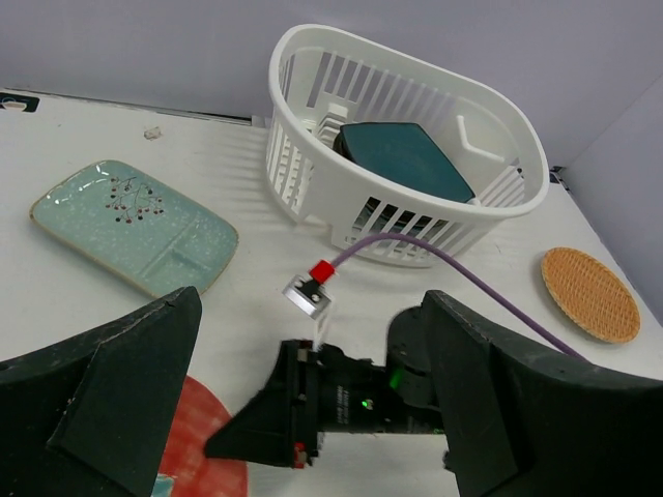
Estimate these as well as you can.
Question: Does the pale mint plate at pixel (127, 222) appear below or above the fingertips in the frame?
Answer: above

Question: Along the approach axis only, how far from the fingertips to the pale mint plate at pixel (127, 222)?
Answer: 9.9 in

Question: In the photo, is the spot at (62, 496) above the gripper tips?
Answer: no

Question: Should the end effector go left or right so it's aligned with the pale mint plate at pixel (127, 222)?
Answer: left

